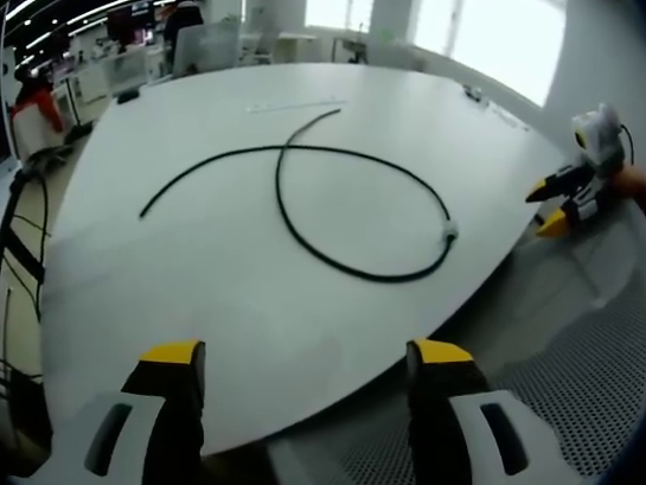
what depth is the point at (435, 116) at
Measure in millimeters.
710
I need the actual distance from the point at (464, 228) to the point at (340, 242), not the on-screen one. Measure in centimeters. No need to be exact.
21
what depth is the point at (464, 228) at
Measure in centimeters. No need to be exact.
35
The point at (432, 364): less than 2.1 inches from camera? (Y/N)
N
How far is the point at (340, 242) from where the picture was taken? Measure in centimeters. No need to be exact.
30
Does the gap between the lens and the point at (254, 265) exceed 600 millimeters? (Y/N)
N
